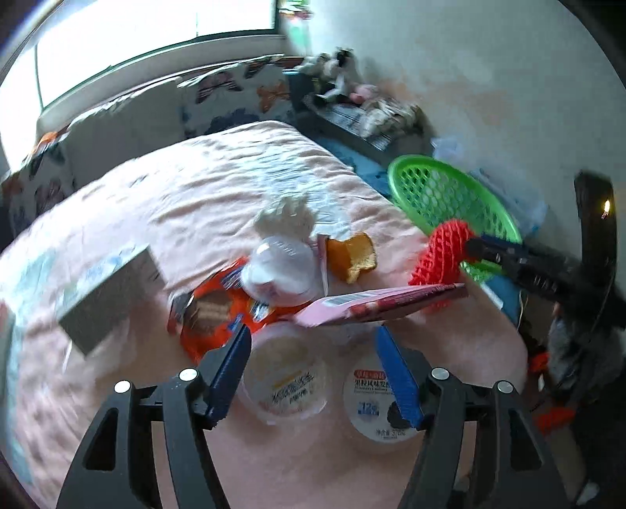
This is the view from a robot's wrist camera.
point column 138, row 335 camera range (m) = 0.172
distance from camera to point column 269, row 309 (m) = 0.184
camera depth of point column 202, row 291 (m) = 0.180
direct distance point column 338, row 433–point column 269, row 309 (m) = 0.110
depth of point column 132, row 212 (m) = 0.275
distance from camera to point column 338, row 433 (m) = 0.142
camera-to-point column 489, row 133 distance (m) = 0.646
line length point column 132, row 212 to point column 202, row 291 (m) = 0.223
